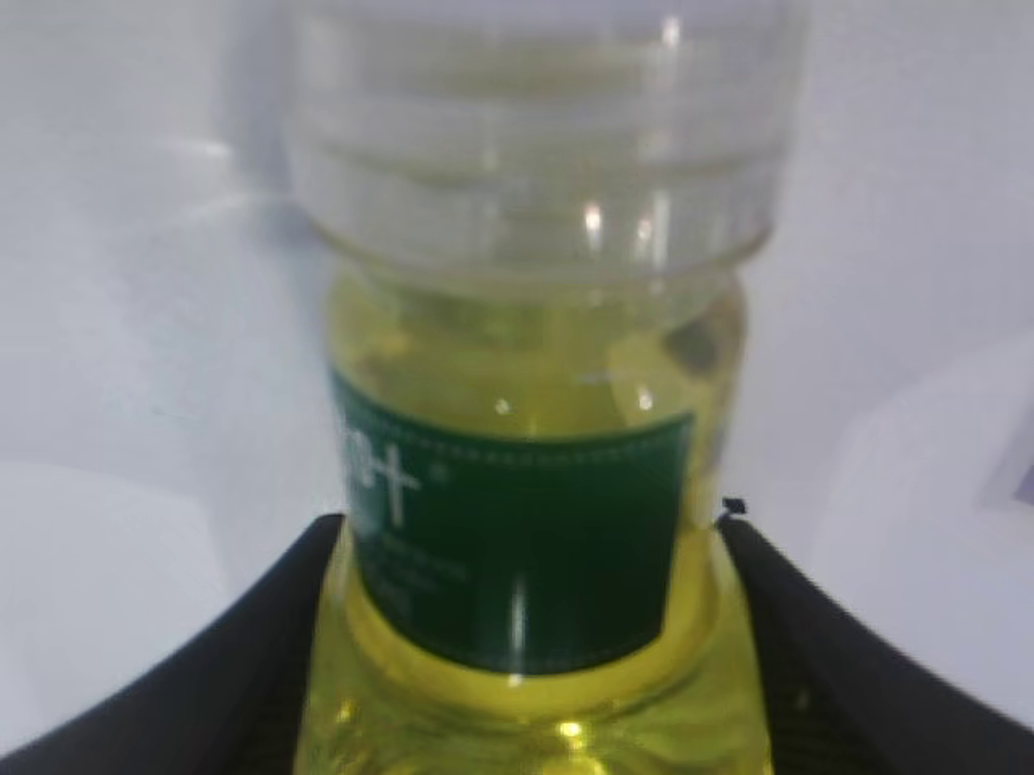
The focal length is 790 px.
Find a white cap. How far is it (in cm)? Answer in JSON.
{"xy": [493, 138], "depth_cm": 10.0}
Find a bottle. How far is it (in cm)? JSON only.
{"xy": [537, 181], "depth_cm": 10.4}
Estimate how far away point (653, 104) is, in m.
0.100
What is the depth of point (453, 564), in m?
0.070
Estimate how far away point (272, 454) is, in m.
0.124
